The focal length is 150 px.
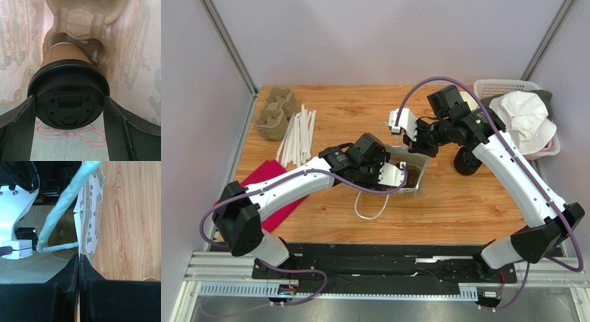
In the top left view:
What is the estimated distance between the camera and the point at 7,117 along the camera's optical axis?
0.086 metres

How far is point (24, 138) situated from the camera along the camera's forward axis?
96mm

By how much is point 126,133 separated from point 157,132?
0.069 ft

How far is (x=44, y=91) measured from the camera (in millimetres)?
126

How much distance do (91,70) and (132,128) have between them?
7.2cm

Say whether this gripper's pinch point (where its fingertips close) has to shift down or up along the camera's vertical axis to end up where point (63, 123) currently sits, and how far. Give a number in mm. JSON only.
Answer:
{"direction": "down", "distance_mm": 25}

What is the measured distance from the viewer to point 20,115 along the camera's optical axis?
0.090 m

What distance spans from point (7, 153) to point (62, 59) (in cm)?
9.7

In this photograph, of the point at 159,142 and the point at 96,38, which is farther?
the point at 96,38

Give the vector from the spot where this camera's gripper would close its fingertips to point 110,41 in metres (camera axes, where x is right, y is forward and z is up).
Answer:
(0.058, 0.087, 0.083)

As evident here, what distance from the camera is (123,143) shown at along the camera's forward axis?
8.7cm

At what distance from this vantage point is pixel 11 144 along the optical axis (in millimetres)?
76

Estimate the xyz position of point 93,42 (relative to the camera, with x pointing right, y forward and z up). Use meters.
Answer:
(0.022, 0.249, 0.065)

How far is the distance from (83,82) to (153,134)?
75 millimetres

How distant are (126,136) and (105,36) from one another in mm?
187

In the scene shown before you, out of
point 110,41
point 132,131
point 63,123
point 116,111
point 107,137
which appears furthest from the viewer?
point 110,41

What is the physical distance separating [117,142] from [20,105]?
76 mm

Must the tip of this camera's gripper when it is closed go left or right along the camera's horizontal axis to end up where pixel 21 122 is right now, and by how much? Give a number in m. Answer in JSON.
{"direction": "left", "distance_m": 0.028}

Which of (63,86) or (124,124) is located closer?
(124,124)

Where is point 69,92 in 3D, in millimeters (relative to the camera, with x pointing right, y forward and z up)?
(-10, 129, -11)

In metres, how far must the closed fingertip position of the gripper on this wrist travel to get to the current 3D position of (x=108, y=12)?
0.145

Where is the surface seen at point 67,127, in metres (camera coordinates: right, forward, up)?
(-0.014, 0.155, -0.051)

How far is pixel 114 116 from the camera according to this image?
0.348 ft

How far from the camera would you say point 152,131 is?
0.221 ft

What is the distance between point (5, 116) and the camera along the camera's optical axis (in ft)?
0.288

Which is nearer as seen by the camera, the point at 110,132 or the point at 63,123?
the point at 110,132

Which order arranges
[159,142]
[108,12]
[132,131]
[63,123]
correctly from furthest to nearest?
[108,12], [63,123], [132,131], [159,142]
